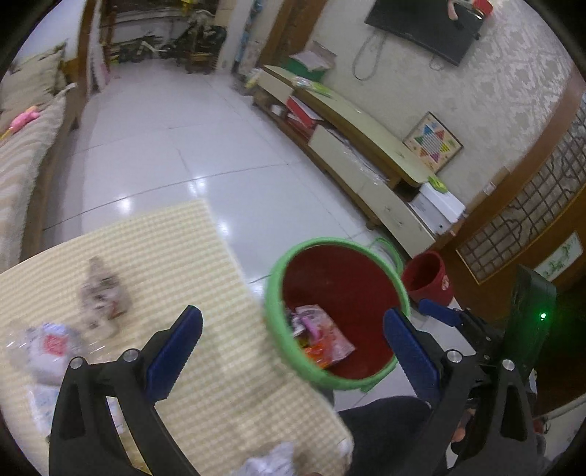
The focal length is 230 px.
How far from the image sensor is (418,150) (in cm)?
114.3

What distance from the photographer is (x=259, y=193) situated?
3.525 ft

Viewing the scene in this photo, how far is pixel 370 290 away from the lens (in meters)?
0.411

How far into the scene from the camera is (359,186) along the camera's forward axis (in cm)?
117.0

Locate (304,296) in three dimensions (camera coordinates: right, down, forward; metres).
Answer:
(0.026, 0.107, 0.486)

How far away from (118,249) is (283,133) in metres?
1.540

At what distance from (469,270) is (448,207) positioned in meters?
0.510

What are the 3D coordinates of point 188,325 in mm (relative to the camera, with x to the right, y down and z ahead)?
(-48, 36, 91)

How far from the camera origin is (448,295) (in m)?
0.861

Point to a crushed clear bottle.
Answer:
(48, 344)

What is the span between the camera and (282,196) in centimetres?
111.6

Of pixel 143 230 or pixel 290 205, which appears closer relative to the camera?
pixel 143 230

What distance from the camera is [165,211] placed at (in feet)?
1.060

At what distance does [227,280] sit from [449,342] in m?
1.267

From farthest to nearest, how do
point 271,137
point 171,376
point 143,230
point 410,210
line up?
point 271,137
point 410,210
point 143,230
point 171,376

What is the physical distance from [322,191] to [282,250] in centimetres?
50.8

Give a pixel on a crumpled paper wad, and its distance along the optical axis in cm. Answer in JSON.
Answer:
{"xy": [103, 293], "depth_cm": 18.1}

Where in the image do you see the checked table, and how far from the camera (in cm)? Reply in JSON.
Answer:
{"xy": [176, 256], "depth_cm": 29.1}

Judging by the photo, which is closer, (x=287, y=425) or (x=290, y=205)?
(x=287, y=425)

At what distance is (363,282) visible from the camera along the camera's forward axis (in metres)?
0.416

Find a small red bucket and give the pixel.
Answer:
(427, 278)
